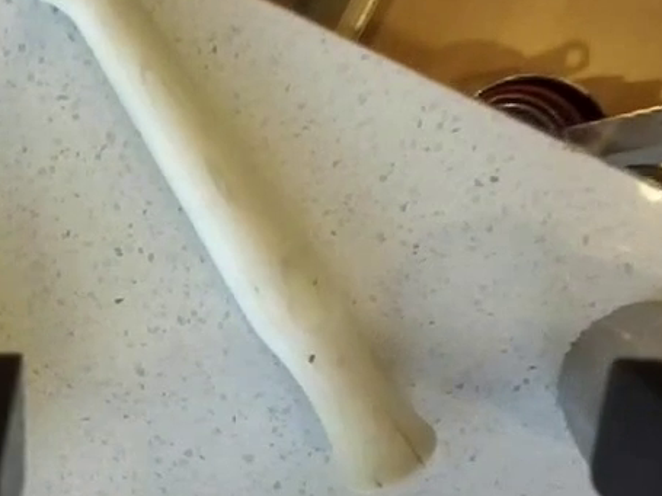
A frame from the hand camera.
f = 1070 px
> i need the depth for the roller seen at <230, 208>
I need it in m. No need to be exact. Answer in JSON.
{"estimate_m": 0.44}
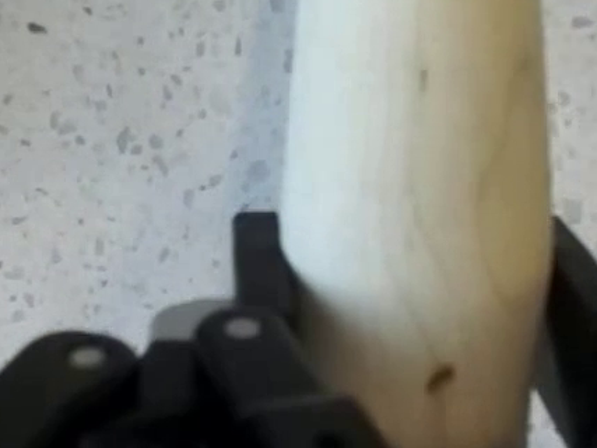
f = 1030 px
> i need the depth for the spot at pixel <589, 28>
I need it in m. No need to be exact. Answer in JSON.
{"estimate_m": 0.22}
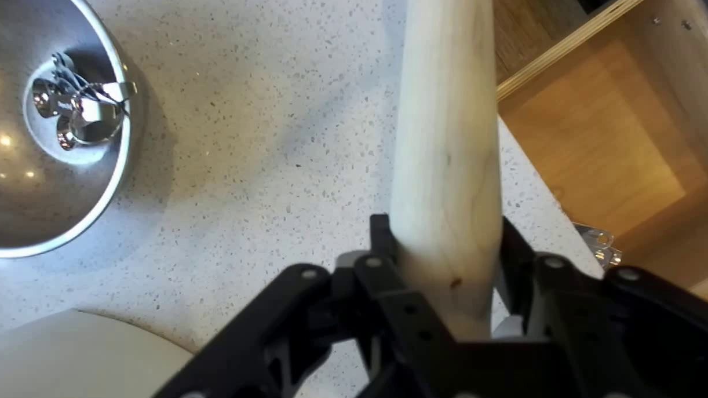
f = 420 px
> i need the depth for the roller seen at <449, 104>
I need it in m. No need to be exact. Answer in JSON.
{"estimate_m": 0.16}
